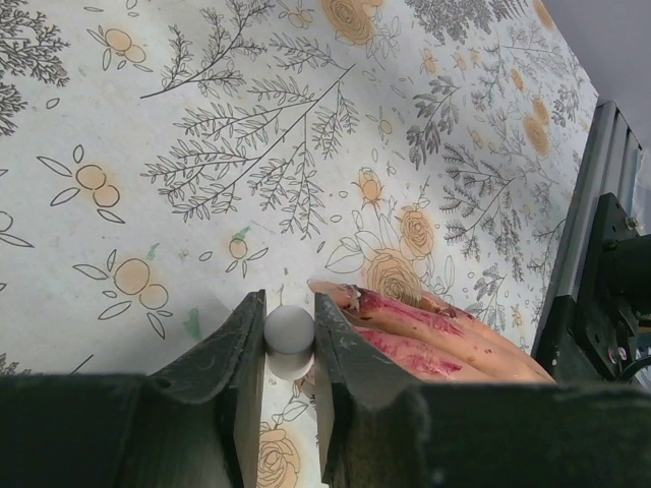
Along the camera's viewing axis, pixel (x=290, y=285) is 182 mm out.
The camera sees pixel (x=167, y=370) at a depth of 81 mm.
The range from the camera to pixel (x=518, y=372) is 200 mm.
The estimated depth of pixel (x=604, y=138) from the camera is 515 mm.
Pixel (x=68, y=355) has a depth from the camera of 124 mm.
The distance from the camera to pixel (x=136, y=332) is 138 mm.
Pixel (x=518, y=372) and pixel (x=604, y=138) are 428 mm apart.
